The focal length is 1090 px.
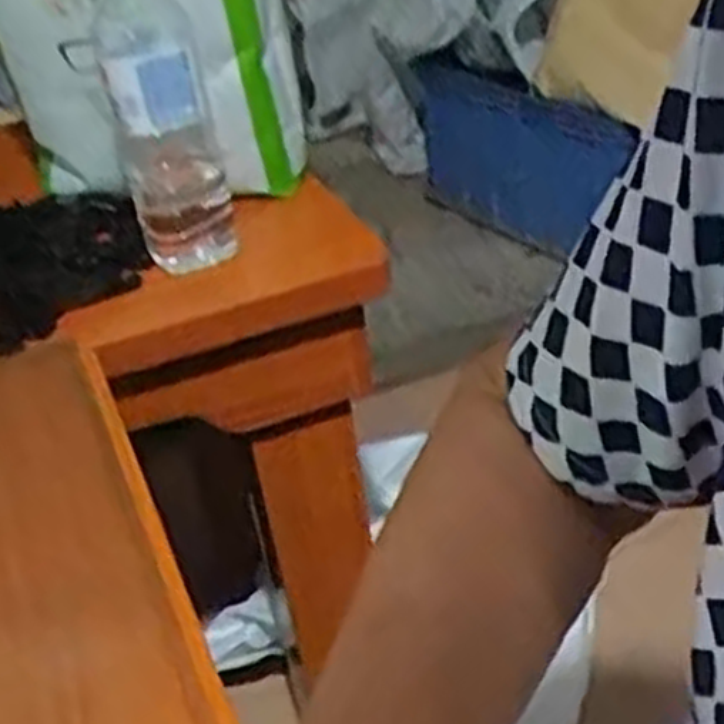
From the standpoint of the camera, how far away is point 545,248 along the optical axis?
236.4cm

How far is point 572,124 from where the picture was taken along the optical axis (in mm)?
2052

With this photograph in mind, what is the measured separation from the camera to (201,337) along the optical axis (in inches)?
28.24

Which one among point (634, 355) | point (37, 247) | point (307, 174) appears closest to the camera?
point (634, 355)

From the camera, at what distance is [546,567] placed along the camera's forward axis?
0.362 meters

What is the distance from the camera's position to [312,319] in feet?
2.436

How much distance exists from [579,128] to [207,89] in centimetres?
142.1

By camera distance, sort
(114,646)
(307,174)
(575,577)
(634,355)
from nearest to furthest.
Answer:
1. (634,355)
2. (575,577)
3. (114,646)
4. (307,174)

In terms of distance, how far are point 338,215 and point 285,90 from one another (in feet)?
0.426

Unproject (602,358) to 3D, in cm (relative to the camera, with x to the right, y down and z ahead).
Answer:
(7.3, -0.1, 33.0)

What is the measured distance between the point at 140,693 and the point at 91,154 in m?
0.544

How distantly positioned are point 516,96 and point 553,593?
6.615 ft

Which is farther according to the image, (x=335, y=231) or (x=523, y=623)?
(x=335, y=231)

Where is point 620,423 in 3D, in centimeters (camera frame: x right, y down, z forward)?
(8.1, 1.9, 33.8)

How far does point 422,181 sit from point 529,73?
0.652 m

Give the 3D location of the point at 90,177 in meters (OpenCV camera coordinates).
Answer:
(-0.222, -0.151, 0.905)

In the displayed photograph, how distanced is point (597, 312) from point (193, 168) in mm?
478

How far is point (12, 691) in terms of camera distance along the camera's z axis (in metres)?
0.447

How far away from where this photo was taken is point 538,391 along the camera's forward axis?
0.356 m

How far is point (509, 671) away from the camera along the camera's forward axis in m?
0.328

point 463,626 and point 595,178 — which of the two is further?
point 595,178

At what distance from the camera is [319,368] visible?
782 mm

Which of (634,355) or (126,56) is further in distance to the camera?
(126,56)
